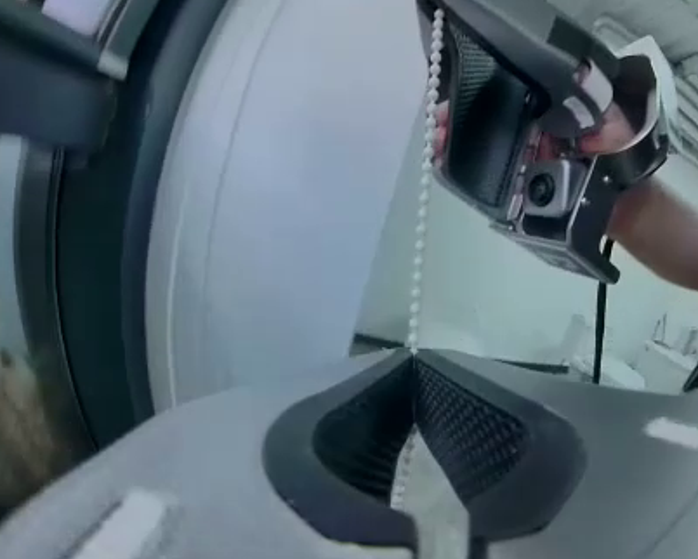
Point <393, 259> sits 1.734 meters from the camera.
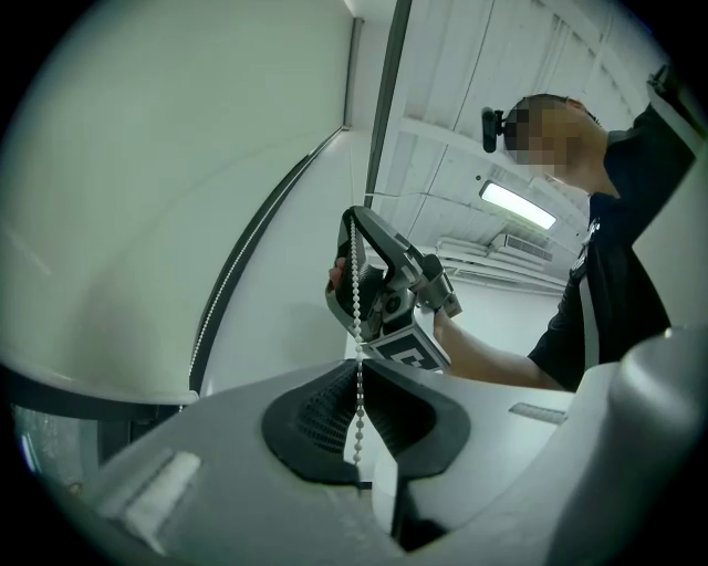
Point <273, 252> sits 0.339 meters from the camera.
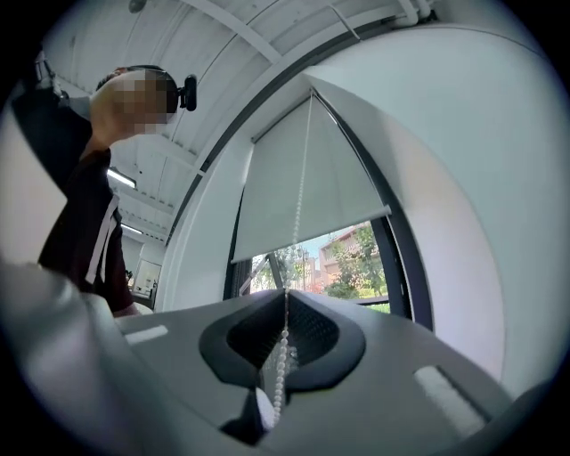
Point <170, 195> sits 2.246 meters from the camera.
